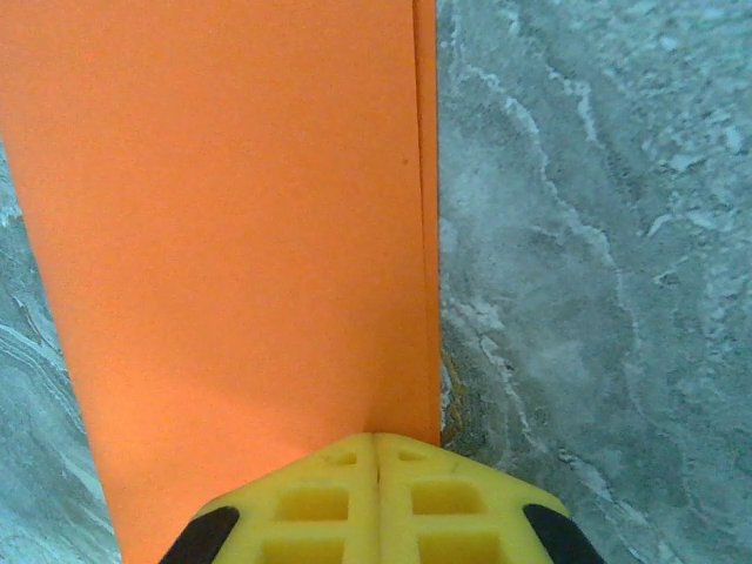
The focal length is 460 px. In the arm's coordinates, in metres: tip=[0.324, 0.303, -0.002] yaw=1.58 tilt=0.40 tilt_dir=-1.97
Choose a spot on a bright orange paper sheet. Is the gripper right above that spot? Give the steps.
Bright orange paper sheet: pixel (223, 159)
Going straight down, the gripper lands at: (382, 456)
Offset right in the picture: about -0.029 m
Offset up in the picture: about 0.058 m
Picture right, in the arm's axes = (cos(yaw), sin(yaw)) = (cos(1.58), sin(1.58)) = (-0.009, 1.000)
Picture up, in the arm's axes = (-sin(yaw), cos(yaw)) = (-1.000, -0.009)
Move = offset right * picture right + offset up * picture up = -0.029 * (-0.009, 1.000) + 0.058 * (-1.000, -0.009) = (-0.058, -0.030) m
New position = tip + move = (0.324, 0.303) + (-0.058, -0.030) = (0.266, 0.273) m
Distance to move = sqrt((-0.058)^2 + (-0.030)^2) = 0.065 m
Lined up (within 0.02 m)? 0.065 >= 0.02, so no
